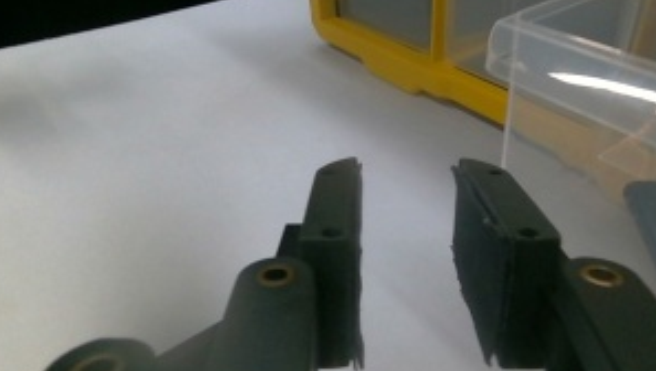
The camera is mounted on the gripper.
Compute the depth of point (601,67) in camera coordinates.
about 11.1cm

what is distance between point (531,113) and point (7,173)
about 28.1cm

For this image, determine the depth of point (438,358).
about 16.4cm

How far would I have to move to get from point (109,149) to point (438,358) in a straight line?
about 23.0cm

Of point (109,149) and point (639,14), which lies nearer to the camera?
point (639,14)

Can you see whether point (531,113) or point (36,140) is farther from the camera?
point (36,140)

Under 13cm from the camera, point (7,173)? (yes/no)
no

